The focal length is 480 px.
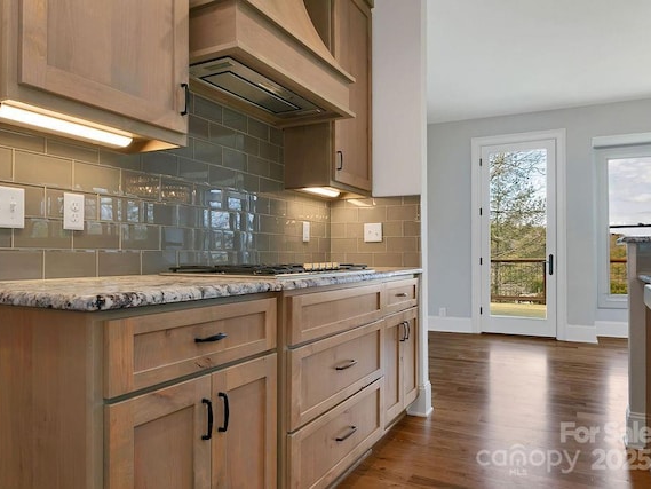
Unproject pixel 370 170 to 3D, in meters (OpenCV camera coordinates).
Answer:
(0.28, -0.47, 3.01)

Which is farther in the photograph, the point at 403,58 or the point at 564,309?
the point at 564,309

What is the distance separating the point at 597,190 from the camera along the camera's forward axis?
585 cm

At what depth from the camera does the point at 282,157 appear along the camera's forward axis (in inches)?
105

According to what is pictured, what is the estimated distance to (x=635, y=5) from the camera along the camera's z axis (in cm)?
335

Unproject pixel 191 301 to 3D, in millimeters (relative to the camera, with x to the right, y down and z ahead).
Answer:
(-332, 142, 1175)

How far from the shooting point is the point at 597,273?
19.3 feet

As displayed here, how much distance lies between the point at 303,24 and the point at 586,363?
3.87 m

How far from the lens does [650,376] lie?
225cm

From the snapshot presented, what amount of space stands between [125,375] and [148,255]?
88 cm

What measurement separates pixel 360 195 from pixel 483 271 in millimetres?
3304

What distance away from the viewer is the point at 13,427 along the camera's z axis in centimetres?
106

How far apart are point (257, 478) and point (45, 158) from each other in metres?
1.17

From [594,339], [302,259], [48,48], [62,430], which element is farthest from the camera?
[594,339]

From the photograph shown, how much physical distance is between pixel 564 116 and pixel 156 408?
5.78m

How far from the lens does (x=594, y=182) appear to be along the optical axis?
5.72 m

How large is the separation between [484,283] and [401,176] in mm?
3295

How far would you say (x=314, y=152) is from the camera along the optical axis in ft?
8.56

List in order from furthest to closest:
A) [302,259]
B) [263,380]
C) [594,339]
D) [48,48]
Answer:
[594,339], [302,259], [263,380], [48,48]

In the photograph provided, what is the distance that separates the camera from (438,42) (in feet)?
13.0

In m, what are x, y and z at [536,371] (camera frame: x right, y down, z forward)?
(1.74, 1.05, 4.01)

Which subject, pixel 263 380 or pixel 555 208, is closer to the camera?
pixel 263 380

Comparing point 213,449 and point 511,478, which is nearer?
point 213,449
